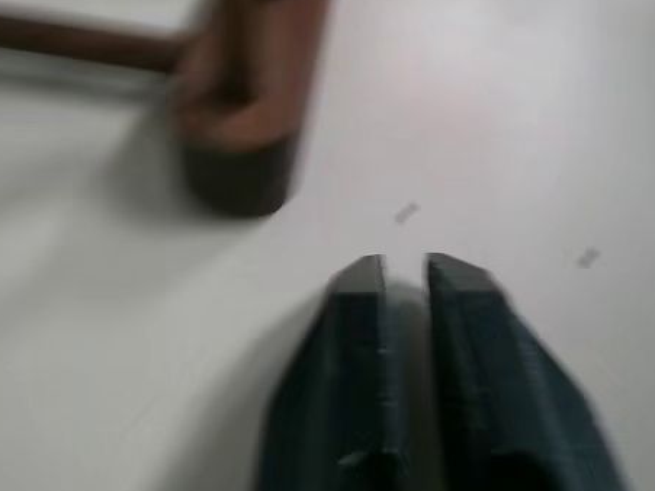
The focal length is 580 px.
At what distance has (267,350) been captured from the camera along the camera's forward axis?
0.319ft

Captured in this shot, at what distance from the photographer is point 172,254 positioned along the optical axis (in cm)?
10.7

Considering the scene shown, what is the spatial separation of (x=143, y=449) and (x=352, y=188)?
0.063 m

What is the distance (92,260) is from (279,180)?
0.036m

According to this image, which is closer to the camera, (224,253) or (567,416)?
(567,416)

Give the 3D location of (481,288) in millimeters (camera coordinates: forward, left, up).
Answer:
(82, -22, -6)

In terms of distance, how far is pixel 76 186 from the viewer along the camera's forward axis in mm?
113

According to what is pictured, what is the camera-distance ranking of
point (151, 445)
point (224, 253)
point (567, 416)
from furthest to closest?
point (224, 253)
point (151, 445)
point (567, 416)

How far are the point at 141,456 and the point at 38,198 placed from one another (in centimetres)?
5.5

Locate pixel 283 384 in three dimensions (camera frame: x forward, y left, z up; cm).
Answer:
(7.3, 0.5, -1.7)

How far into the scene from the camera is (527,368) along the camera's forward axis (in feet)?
0.223

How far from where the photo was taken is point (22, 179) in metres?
0.113

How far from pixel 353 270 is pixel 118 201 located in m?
0.049

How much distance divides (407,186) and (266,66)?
3.9 centimetres

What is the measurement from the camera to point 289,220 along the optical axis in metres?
0.114

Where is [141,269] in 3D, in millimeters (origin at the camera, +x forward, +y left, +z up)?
(104, 33, -4)

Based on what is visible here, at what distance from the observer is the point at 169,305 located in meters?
0.101

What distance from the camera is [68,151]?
0.386ft

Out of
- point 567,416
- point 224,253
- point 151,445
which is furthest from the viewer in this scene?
point 224,253

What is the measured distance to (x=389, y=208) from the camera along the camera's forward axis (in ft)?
0.390

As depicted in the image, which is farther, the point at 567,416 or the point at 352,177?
the point at 352,177

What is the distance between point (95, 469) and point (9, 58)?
0.095 m

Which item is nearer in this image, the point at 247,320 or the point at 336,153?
the point at 247,320
